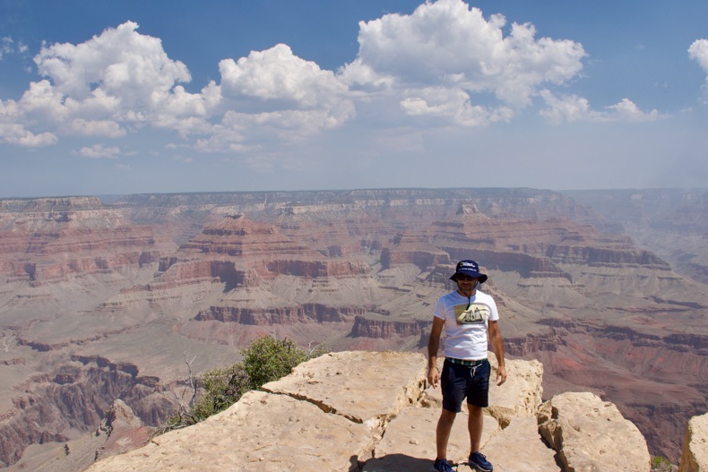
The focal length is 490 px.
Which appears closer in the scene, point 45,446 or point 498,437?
point 498,437

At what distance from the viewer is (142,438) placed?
43.8 metres

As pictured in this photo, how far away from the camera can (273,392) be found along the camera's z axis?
10363 millimetres

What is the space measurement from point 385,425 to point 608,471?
3.58 m

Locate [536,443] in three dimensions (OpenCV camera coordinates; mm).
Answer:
(2968, 3422, 8113)

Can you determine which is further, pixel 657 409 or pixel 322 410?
pixel 657 409

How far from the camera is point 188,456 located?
7.73 meters

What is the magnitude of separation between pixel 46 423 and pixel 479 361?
87.6 m

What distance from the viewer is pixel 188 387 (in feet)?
243

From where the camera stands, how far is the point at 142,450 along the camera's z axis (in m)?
8.08

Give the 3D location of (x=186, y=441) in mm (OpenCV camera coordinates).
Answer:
(-2867, 3542, 8270)

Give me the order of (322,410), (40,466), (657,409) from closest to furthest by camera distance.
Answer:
(322,410) → (40,466) → (657,409)

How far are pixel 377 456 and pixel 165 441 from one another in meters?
3.70

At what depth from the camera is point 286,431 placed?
28.0ft

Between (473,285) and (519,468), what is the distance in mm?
2836

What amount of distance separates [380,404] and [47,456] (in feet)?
178

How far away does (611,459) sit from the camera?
290 inches

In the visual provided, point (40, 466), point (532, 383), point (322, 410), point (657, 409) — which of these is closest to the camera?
point (322, 410)

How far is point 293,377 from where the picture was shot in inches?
451

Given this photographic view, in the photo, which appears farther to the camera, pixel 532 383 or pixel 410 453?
pixel 532 383

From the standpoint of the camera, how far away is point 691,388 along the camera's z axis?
68644 mm

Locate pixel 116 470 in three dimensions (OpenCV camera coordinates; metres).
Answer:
(-3.66, 3.64, 7.38)

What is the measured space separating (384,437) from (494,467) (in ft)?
6.19
